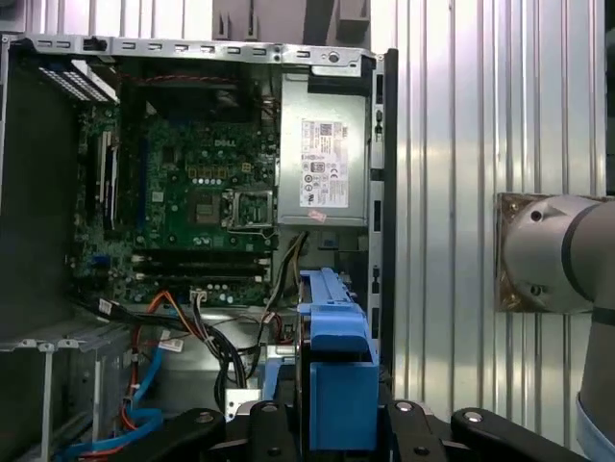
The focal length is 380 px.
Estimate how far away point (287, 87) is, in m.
0.341
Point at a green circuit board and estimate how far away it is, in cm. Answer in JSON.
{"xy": [174, 184], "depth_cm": 47.3}
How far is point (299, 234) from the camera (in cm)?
48.7
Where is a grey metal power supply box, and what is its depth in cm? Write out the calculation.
Position in the image: (326, 115)
Edge pixels: (321, 225), (324, 93)
Size in the image = √((324 - 321)² + (225 - 93)²) = 132 px
True size ≈ 11.9 cm
Distance from the camera = focal length × true size / size in the image = 380 × 11.9 / 132 = 34.3 cm
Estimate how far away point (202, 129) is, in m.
0.478
